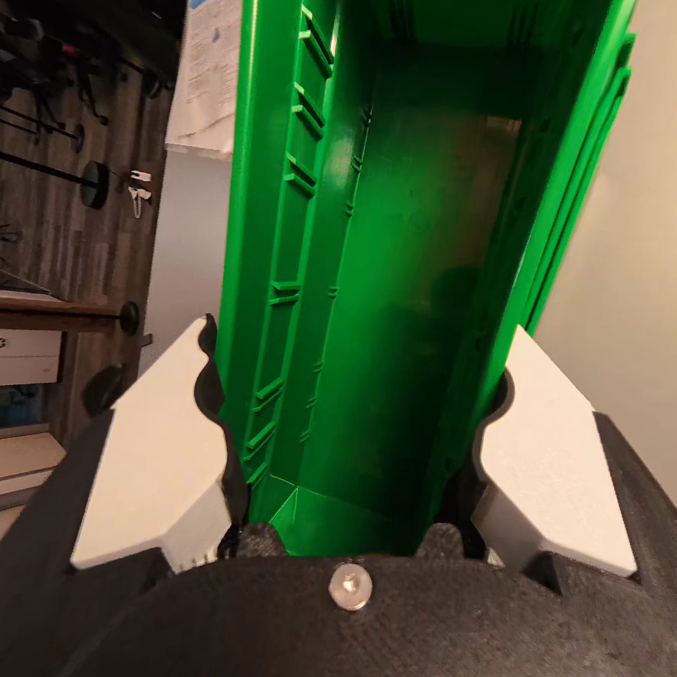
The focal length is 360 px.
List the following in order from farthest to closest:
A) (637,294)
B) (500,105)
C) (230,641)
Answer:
(637,294), (500,105), (230,641)

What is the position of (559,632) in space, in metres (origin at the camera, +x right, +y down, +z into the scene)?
(0.029, 0.039, 0.045)

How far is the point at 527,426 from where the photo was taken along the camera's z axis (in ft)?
0.264

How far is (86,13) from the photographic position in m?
1.616

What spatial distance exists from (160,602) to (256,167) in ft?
0.391

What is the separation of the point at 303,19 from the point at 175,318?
592 mm

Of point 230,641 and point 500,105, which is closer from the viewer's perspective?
point 230,641

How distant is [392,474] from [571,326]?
19.5 centimetres

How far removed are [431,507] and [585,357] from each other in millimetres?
204

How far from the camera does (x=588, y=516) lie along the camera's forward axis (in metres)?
0.062

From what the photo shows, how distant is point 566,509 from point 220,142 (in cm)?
65.4

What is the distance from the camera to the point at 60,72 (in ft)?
10.326

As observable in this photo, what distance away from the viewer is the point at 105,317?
271.9 centimetres

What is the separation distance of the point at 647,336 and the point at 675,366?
0.026 metres

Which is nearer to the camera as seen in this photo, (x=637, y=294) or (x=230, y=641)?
(x=230, y=641)

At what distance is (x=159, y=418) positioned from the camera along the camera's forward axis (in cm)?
8.3

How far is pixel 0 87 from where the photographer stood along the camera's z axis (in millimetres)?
3208

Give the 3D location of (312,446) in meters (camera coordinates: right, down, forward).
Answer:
(-0.016, 0.069, 0.227)

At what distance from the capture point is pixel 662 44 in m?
0.253

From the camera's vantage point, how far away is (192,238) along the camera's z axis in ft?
2.037

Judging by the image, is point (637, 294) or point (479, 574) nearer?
point (479, 574)

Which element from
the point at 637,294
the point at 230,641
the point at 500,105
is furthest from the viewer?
the point at 637,294

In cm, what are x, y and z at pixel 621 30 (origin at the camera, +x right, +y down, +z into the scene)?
(6.5, -7.0, 8.0)
